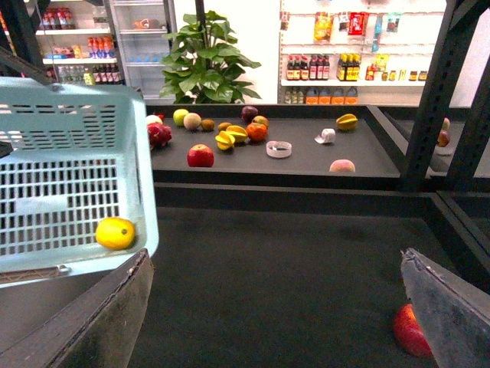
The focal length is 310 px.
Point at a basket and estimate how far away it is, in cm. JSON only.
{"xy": [69, 175], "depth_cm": 58.4}
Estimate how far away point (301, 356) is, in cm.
50.2
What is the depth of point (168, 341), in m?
0.528
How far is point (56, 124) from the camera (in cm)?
51.1
